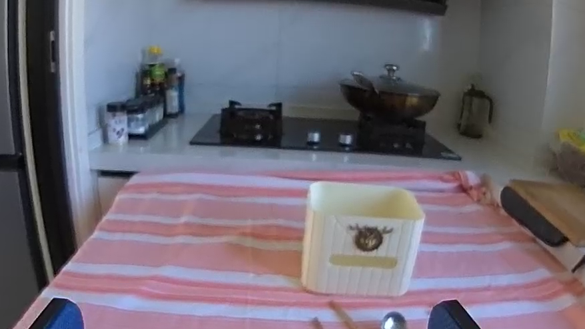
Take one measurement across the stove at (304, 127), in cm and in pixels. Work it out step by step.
True span ≈ 71.4 cm
Edge pixels: (207, 122), (430, 135)
Apparent span = sqrt((430 - 207)^2 + (135 - 122)^2) = 223 px
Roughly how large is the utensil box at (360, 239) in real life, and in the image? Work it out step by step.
True span ≈ 15.9 cm
Edge pixels: (304, 235), (419, 245)
Apparent span = sqrt((419 - 304)^2 + (245 - 235)^2) = 115 px
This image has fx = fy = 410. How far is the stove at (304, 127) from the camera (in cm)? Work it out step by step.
Depth = focal length * true span / apparent span = 410 * 71.4 / 223 = 131.3 cm
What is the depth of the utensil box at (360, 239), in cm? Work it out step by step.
Depth = focal length * true span / apparent span = 410 * 15.9 / 115 = 56.7 cm
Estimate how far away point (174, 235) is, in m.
0.717
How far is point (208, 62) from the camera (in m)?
1.476
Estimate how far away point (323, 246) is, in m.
0.542
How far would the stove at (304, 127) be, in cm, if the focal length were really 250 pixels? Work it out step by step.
Depth = focal length * true span / apparent span = 250 * 71.4 / 223 = 80.0 cm
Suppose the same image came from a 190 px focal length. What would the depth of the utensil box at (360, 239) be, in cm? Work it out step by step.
Depth = focal length * true span / apparent span = 190 * 15.9 / 115 = 26.3 cm
